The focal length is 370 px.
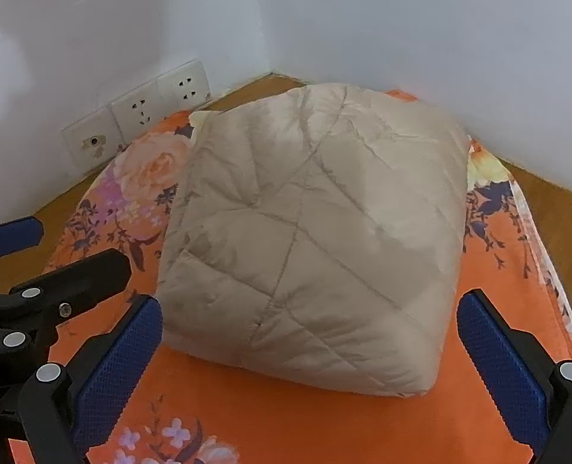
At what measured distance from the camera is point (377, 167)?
0.852 ft

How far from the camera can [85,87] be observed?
50.0 centimetres

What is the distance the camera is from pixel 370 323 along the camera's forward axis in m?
0.18

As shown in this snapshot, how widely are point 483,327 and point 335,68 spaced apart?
0.48 meters

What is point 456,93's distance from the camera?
0.36 m

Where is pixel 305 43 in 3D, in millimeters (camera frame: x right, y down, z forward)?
(27, -282, 493)

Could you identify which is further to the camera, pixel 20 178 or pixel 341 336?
pixel 20 178

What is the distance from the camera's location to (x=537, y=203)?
307 millimetres

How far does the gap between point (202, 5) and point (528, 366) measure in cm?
69.2

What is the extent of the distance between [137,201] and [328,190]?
0.568ft

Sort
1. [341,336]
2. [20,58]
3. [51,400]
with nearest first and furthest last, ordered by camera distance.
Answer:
1. [51,400]
2. [341,336]
3. [20,58]

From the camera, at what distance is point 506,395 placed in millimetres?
66

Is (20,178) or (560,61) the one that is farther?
(20,178)

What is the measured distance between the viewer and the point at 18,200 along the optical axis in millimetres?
492

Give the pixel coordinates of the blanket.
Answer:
[374, 461]

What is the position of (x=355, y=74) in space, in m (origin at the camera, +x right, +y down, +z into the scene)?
(0.095, -0.215, 0.460)

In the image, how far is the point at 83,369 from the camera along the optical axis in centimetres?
6.7

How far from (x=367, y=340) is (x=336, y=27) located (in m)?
0.41
